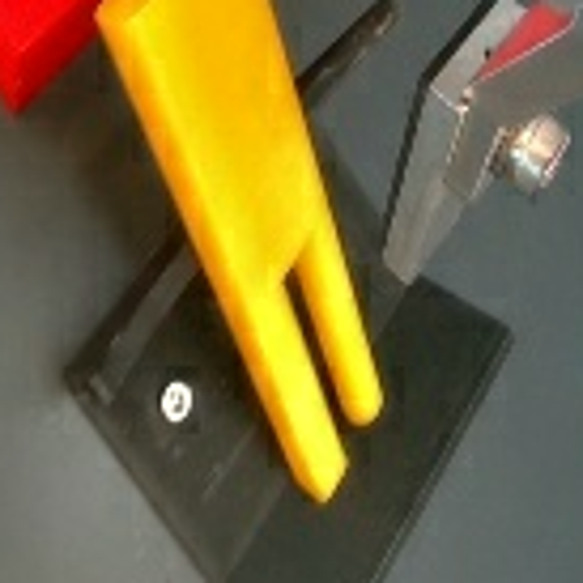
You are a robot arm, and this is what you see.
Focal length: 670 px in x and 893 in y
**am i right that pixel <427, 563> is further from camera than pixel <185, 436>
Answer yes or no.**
Yes

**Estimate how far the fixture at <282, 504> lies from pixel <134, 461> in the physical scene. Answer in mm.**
54 mm

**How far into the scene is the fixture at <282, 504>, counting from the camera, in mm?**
241 mm

